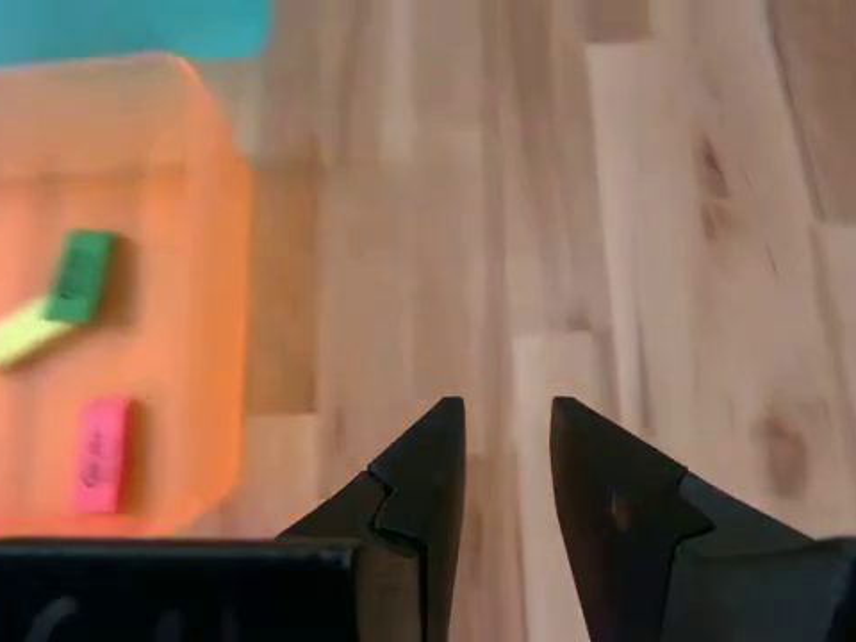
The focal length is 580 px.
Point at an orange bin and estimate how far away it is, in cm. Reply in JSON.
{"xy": [45, 150], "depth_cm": 29.2}
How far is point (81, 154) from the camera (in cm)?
29.0
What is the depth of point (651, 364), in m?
0.247
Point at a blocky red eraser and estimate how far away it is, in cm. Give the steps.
Pixel: (106, 418)
Opposite edges: (96, 512), (107, 398)
Apparent size = sqrt((107 - 96)**2 + (512 - 398)**2) = 115 px
True size ~ 4.9 cm
Depth = focal length * true size / apparent size = 580 * 4.9 / 115 = 24.7 cm
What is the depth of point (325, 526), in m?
0.060
